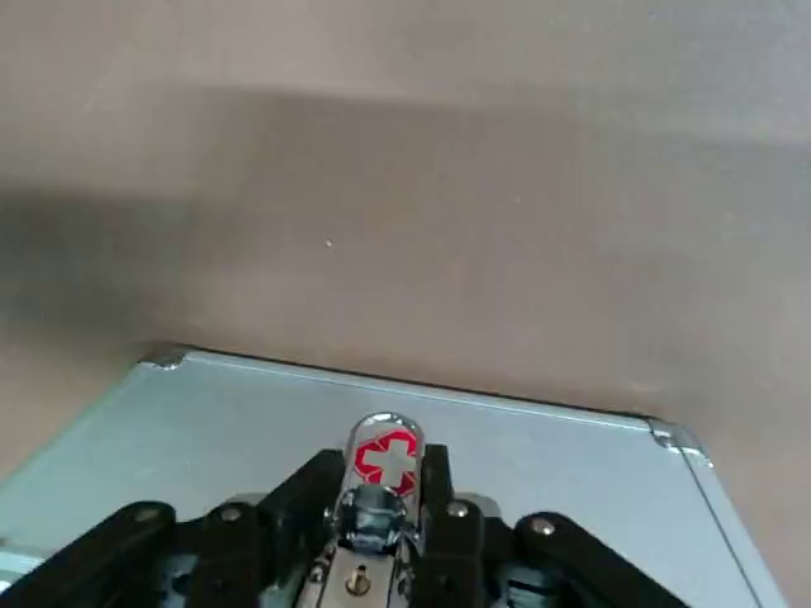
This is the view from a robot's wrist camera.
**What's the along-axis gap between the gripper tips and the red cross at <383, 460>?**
14 millimetres.

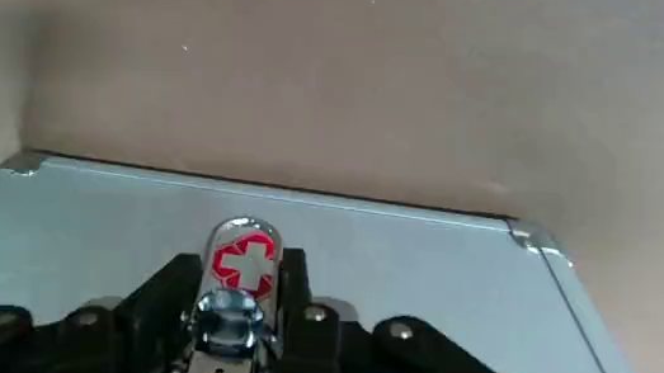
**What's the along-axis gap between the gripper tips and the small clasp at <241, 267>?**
9 millimetres.

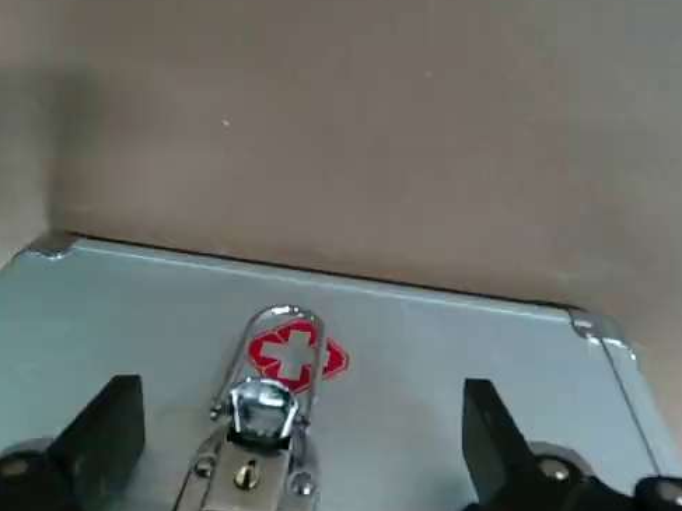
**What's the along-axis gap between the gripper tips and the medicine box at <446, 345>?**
37 millimetres.

